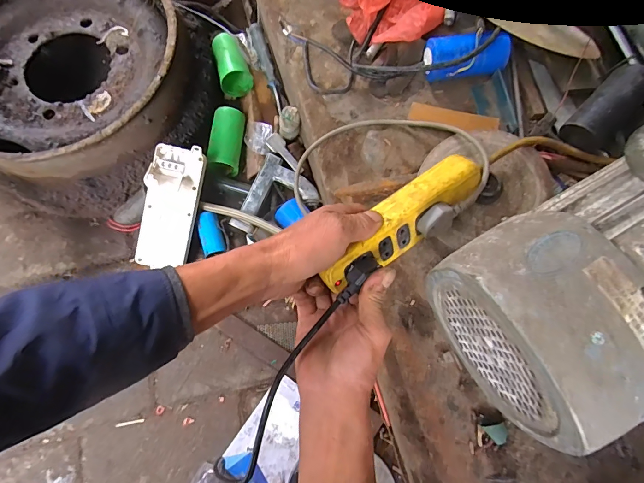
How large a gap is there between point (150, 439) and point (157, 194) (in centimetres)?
36.8

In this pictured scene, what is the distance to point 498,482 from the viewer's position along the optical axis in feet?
1.248

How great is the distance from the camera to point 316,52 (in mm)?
524

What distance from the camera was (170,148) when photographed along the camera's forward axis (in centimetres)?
57.1

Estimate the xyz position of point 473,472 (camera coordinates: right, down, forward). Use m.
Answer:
(0.163, 0.248, 0.389)

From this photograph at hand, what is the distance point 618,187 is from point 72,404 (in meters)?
0.434

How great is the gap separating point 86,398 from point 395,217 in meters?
0.276

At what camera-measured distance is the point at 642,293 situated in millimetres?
236

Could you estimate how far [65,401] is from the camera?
222 mm

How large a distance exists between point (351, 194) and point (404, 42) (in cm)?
22.0

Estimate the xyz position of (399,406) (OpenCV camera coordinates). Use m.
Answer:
(0.096, 0.204, 0.448)

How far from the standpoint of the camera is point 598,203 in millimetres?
295

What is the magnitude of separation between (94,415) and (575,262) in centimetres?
64.7

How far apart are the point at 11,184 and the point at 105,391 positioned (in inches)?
20.97

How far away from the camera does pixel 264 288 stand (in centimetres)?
28.9

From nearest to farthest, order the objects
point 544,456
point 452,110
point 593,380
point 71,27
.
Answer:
1. point 593,380
2. point 544,456
3. point 452,110
4. point 71,27

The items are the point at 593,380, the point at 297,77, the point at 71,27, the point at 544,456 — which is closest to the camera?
the point at 593,380

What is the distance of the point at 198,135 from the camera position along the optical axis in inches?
24.37

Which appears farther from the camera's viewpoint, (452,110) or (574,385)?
(452,110)

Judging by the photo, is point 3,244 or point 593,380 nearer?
point 593,380

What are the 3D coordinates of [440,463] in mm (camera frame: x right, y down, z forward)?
(129, 243, 396)

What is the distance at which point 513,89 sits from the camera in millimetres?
460

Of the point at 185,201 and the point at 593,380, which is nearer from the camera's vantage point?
the point at 593,380
